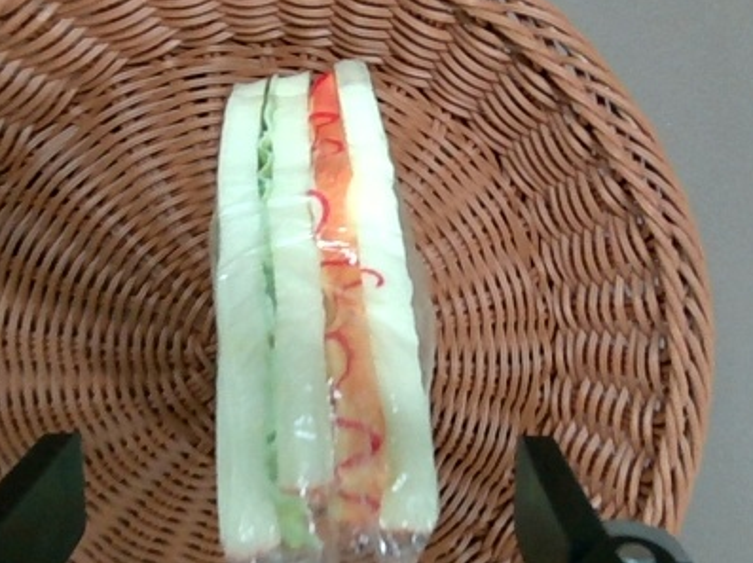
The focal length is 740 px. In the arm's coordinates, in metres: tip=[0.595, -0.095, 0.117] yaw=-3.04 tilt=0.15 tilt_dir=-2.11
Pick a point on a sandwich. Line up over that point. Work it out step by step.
Sandwich: pixel (319, 345)
Spot straight below the gripper: (305, 446)
Gap right in the picture ≈ 0.003 m
Gap up in the picture ≈ 0.021 m
Picture right, in the arm's axes = (cos(yaw), sin(yaw)) = (cos(-3.04), sin(-3.04)) = (-0.995, -0.101)
Picture up, in the arm's axes = (-sin(yaw), cos(yaw)) = (0.101, -0.995)
Move = gap right · picture right + gap up · picture up = 0.003 · (-0.995, -0.101) + 0.021 · (0.101, -0.995) = (-0.001, -0.021) m
Target = tip + move = (0.595, -0.095) + (-0.001, -0.021) = (0.594, -0.116) m
Length of the move = √((-0.001)² + (-0.021)²) = 0.021 m
Lined up to begin with (within 0.02 m)? 0.021 ≥ 0.02, so no
